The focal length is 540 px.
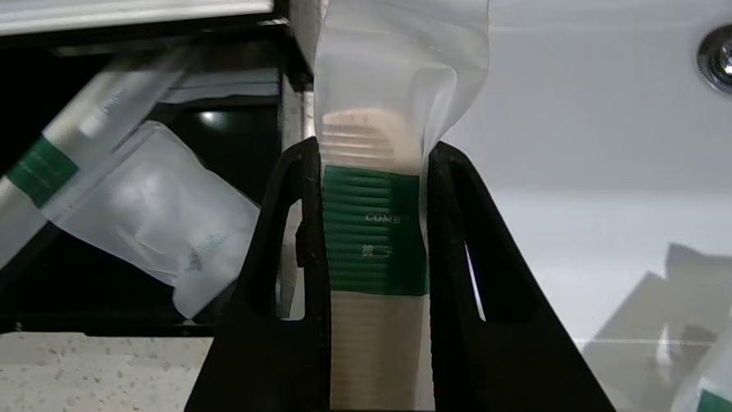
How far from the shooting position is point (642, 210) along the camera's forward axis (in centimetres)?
37.9

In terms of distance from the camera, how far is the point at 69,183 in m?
0.247

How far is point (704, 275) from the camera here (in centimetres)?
36.8

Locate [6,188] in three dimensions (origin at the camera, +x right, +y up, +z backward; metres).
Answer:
(-0.177, 0.008, -0.249)

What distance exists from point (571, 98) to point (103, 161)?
315mm

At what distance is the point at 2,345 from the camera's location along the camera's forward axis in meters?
0.258

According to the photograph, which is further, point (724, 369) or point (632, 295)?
point (632, 295)

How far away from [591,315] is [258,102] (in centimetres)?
26.5

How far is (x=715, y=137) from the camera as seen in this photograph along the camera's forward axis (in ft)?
1.261

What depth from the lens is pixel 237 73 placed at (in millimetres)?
245

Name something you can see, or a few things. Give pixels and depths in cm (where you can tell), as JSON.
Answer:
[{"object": "white rectangular sink", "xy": [623, 127], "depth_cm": 38.9}, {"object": "green band", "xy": [375, 210]}]

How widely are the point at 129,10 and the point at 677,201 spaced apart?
0.361 metres

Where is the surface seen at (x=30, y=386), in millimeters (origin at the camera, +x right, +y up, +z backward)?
(-166, -89, -254)

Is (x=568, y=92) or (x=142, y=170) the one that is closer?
(x=142, y=170)

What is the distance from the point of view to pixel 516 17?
399 mm

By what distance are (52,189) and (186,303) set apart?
9.3cm

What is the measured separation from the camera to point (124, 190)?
9.29 inches
